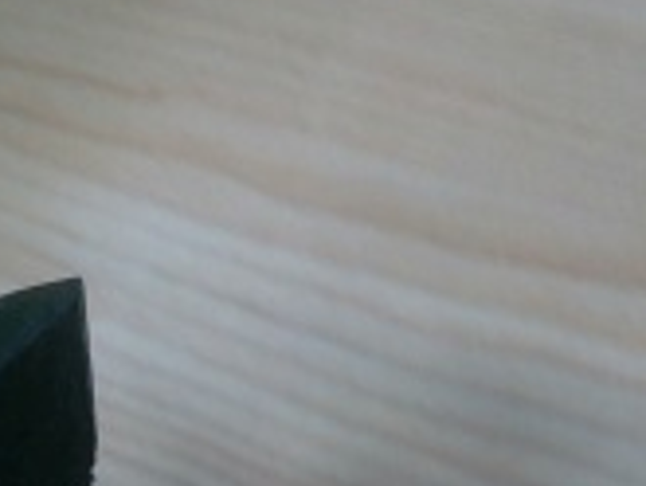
Q1. Estimate depth: pixel <142, 45>.
A1. 0.217 m.

Q2. Pixel <381, 291> and pixel <256, 103>: which of them is farther from the lens?
A2. Pixel <256, 103>.

Q3. How far off is pixel <362, 143> from whoever took this picture?
A3. 0.200 m.

Q4. How far from the camera would you say pixel <373, 135> is?
A4. 0.202 m.

